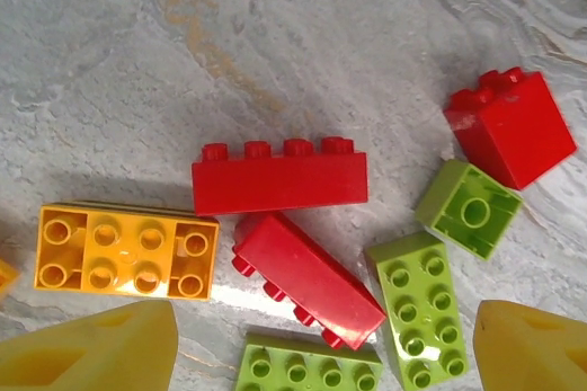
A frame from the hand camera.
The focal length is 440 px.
Input: If an outpainting tool extended the scene outward past the orange block at column 108, row 248, away from the long lime brick at column 427, row 349, which border would grow, right or left?
Output: left
Input: If a scanner swept across the photo starting from its left edge, which would it reach first, the orange block at column 108, row 248 or the long lime brick at column 427, row 349?
Output: the orange block
